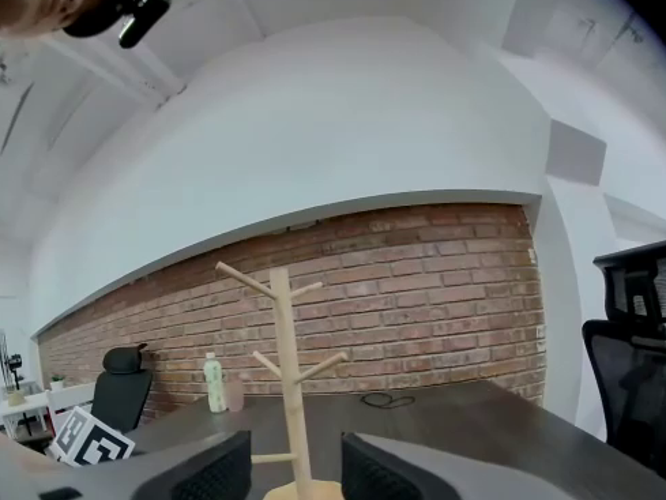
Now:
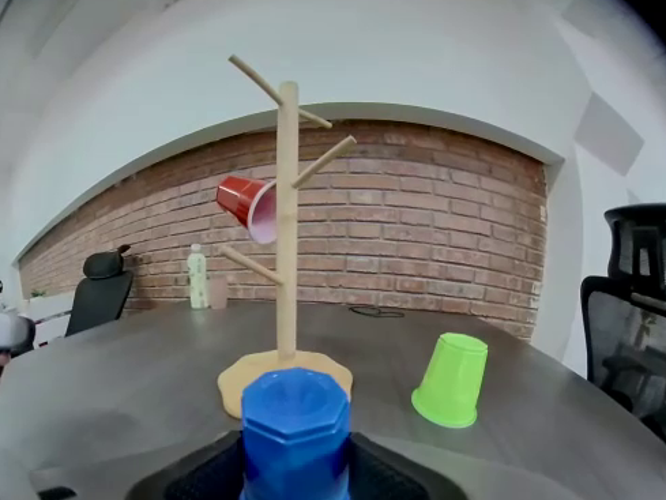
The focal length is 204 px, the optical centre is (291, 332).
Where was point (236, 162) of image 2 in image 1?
[239, 267]
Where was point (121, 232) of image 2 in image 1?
[138, 328]
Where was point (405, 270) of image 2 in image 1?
[409, 351]
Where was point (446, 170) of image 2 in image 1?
[432, 246]
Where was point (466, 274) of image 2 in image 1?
[469, 341]
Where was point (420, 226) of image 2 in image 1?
[416, 307]
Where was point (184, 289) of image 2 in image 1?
[201, 385]
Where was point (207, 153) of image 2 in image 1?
[212, 258]
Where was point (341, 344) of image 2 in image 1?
hidden
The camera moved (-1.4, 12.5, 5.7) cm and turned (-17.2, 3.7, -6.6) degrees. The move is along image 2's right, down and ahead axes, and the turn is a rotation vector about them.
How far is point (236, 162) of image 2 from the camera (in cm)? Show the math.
Match in image 1: (239, 267)
Lens distortion: too large to triangulate
Depth by eye ≈ 67.4 cm
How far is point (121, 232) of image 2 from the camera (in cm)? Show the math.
Match in image 1: (138, 328)
Lens distortion: too large to triangulate
Depth by eye ≈ 91.4 cm
